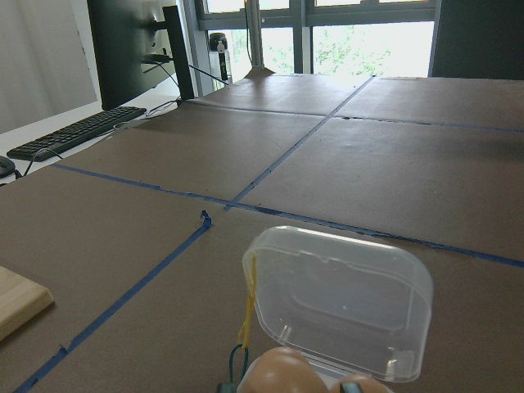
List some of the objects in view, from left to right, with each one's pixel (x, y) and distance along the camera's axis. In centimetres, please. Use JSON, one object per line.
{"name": "black computer mouse", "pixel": [7, 167], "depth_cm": 95.4}
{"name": "wooden block", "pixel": [21, 299], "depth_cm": 35.9}
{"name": "black keyboard", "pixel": [63, 139], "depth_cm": 109.5}
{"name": "black computer monitor", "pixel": [137, 43], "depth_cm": 94.7}
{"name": "clear plastic container", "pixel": [219, 54], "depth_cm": 124.4}
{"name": "brown egg", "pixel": [282, 369], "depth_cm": 16.5}

